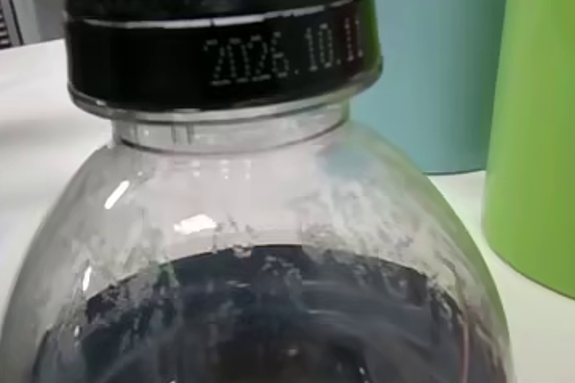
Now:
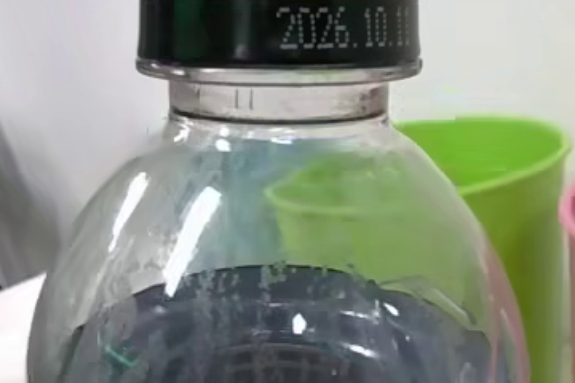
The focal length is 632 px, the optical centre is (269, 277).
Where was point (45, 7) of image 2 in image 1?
out of view
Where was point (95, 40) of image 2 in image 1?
out of view
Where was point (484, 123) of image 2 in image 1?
out of view
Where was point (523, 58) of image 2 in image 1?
out of view
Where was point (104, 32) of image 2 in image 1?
out of view
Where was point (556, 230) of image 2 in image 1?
out of view
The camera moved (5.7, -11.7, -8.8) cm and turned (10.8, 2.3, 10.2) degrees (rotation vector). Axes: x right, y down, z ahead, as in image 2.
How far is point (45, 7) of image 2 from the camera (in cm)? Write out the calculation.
Match in image 1: out of view, so can't triangulate
Depth by eye ≈ 122.5 cm
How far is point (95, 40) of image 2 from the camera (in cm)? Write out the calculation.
Match in image 1: out of view, so can't triangulate
Depth by eye ≈ 109.9 cm
